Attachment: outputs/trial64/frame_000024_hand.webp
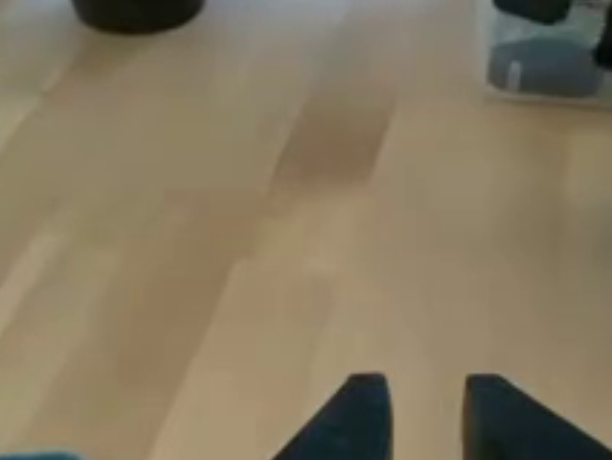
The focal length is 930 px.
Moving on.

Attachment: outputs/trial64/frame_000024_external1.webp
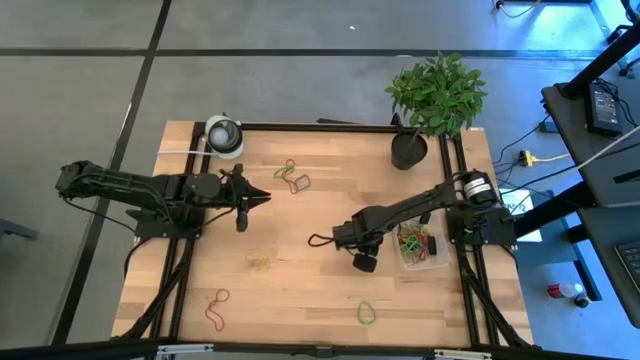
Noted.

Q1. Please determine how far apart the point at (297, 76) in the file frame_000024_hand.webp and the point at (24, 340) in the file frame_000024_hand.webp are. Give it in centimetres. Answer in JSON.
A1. {"estimate_cm": 23.2}

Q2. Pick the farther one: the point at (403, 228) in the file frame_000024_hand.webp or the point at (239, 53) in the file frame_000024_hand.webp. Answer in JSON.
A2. {"estimate": "point at (239, 53) in the file frame_000024_hand.webp"}

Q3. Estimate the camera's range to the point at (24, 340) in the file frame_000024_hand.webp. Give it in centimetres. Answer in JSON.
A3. {"estimate_cm": 38.0}

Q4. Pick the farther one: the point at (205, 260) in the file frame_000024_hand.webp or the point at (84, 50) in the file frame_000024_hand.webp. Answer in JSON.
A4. {"estimate": "point at (84, 50) in the file frame_000024_hand.webp"}

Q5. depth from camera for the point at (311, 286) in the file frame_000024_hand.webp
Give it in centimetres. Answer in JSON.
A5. {"estimate_cm": 40.4}

